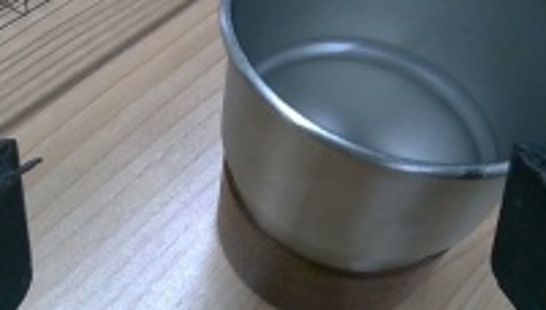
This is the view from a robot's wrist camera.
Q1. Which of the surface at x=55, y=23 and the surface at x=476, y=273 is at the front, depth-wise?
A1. The surface at x=476, y=273

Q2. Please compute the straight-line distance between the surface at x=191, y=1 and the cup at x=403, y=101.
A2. About 117 millimeters

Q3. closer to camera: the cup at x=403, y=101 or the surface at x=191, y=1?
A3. The cup at x=403, y=101

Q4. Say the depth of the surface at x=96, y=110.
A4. About 205 millimeters

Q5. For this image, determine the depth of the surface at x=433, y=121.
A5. About 164 millimeters

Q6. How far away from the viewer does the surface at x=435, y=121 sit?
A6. About 164 millimeters

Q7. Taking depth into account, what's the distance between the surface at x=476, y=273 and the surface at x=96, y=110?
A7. About 138 millimeters

